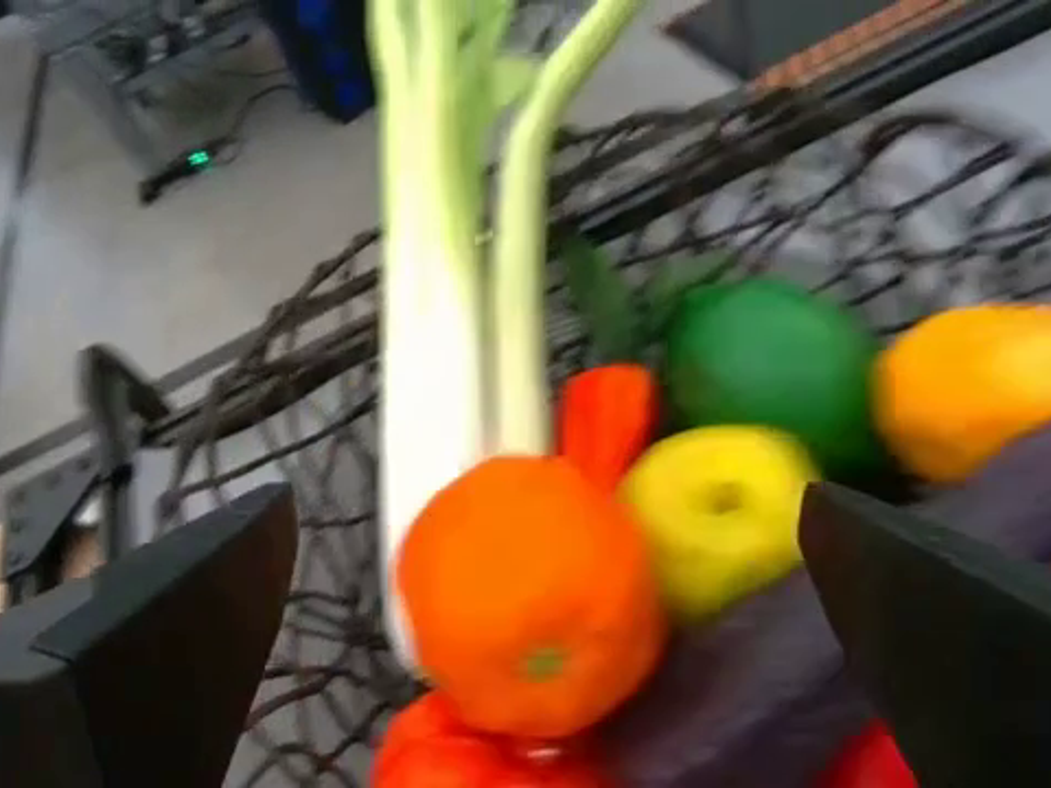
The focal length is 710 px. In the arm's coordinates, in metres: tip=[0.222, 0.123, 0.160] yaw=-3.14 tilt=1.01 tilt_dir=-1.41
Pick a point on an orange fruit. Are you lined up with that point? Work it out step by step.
Orange fruit: pixel (528, 592)
Where the gripper would land, going straight down: (595, 649)
Error right in the picture ≈ -0.013 m
Error up in the picture ≈ 0.010 m
Picture right, in the arm's axes = (cos(yaw), sin(yaw)) = (cos(-3.14), sin(-3.14)) = (-1.000, -0.002)
Picture up, in the arm's axes = (-sin(yaw), cos(yaw)) = (0.002, -1.000)
Move = error right * picture right + error up * picture up = -0.013 * (-1.000, -0.002) + 0.010 * (0.002, -1.000) = (0.013, -0.010) m
Target = tip + move = (0.222, 0.123) + (0.013, -0.010) = (0.235, 0.113) m
Length of the move = sqrt(0.013^2 + (-0.010)^2) = 0.016 m
Lined up (within 0.02 m)? 0.016 < 0.02, so yes
